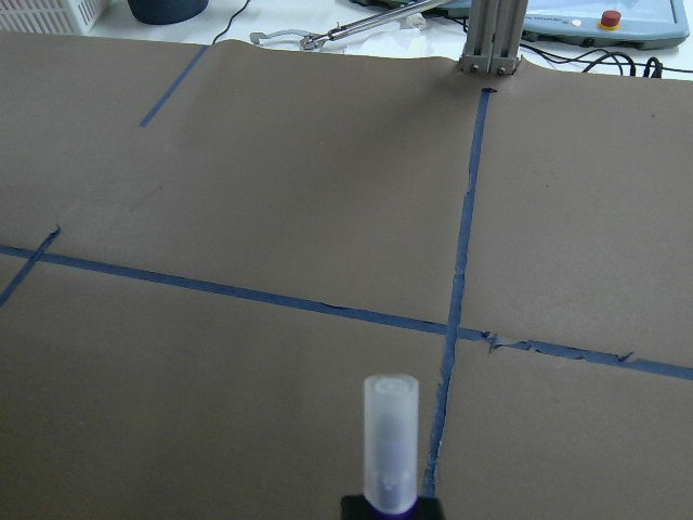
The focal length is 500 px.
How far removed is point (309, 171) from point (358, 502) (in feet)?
1.305

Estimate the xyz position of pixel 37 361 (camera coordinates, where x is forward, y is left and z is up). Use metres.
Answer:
(0.413, 0.257, -0.085)

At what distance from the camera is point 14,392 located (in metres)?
0.396

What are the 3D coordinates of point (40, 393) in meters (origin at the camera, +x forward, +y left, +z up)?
(0.394, 0.242, -0.107)

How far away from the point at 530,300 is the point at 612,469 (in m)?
0.139

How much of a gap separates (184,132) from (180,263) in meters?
0.203

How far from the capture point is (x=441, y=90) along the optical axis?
0.615m

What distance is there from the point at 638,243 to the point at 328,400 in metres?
0.310

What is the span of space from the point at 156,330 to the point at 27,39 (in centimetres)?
62.6

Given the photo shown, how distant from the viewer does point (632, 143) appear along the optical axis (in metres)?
0.534

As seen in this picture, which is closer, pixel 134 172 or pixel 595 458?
pixel 595 458

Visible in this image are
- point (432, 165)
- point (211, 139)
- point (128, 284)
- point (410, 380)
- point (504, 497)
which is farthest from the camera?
point (211, 139)

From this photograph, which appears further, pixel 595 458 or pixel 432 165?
pixel 432 165

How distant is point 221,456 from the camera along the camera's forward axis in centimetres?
35.5

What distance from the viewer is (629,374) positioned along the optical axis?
37.4 centimetres

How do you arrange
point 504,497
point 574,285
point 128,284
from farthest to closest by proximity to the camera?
1. point 128,284
2. point 574,285
3. point 504,497

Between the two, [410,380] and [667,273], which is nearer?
[410,380]

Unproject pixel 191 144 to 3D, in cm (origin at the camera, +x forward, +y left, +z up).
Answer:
(58.1, 18.2, 13.2)

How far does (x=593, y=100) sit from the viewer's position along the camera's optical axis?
0.585 m

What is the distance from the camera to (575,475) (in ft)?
1.091

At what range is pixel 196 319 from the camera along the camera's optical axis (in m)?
0.430

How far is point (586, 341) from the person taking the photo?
0.393m

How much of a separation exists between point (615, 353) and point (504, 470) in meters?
0.132
